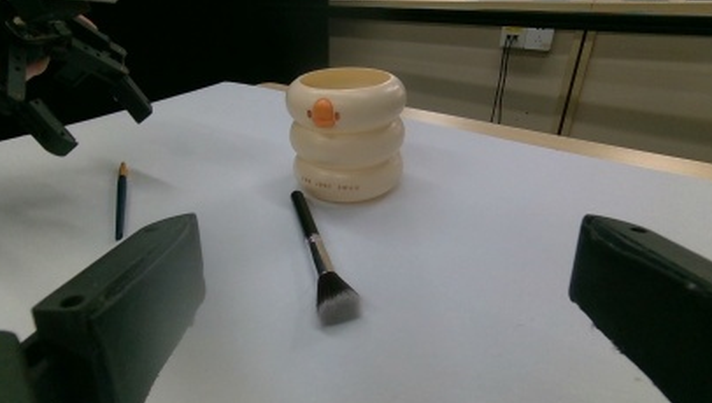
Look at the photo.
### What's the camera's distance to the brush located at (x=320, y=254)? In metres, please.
0.258

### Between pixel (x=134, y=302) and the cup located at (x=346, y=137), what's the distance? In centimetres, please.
25.0

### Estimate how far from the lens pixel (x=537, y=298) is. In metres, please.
0.235

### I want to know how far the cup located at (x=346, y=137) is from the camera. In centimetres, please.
30.0

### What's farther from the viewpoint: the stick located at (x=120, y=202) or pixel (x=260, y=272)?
stick located at (x=120, y=202)

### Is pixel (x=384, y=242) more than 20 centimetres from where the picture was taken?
Yes.

